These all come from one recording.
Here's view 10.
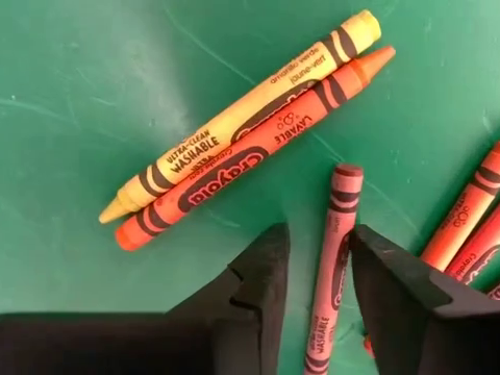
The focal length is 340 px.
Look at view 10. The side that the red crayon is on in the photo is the right.
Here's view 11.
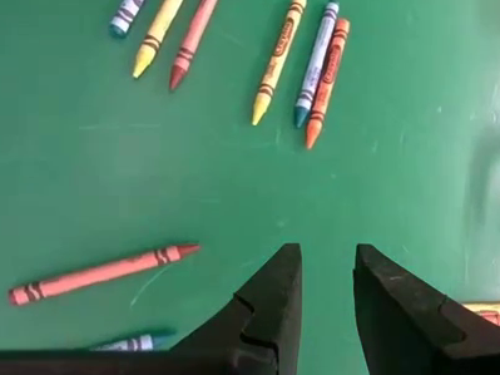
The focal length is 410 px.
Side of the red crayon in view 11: left.
